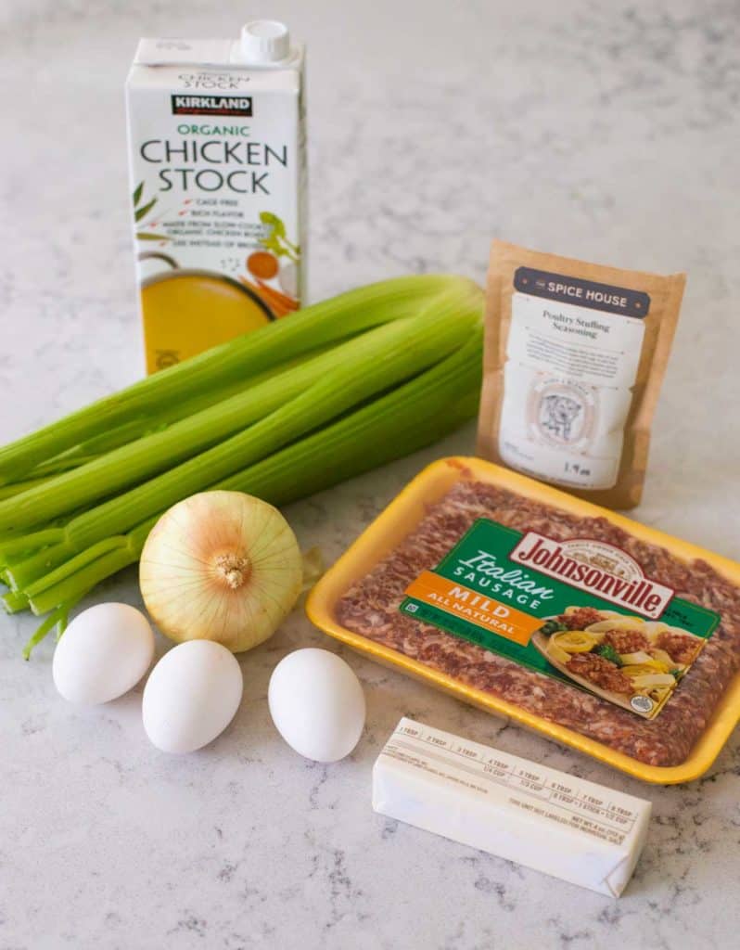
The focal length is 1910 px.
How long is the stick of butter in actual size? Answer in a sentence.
I make the stick of butter about 118mm.
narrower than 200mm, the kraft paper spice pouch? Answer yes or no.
yes
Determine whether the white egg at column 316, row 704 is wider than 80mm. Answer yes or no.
no
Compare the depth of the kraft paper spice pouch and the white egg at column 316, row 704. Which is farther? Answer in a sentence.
I'd go with the kraft paper spice pouch.
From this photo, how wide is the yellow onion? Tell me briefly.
75mm wide.
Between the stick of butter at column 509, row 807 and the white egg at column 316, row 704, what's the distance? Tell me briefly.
About 96mm apart.
